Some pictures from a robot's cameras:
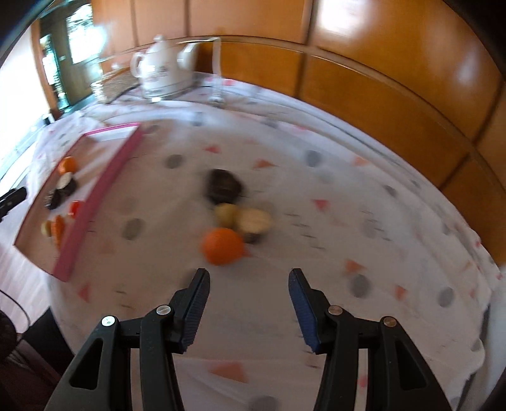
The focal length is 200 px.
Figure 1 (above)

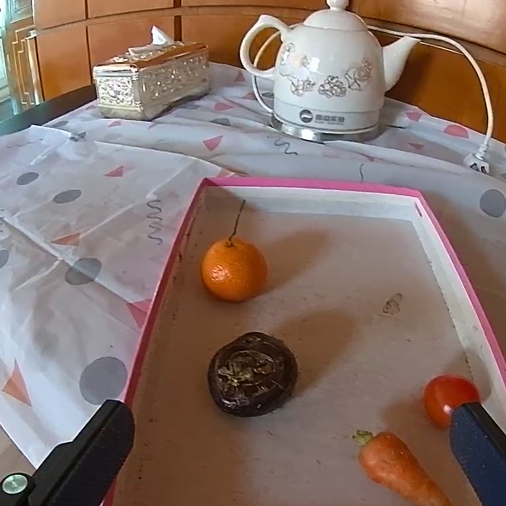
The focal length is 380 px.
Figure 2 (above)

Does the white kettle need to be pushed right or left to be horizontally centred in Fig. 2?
left
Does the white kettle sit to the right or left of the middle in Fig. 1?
left
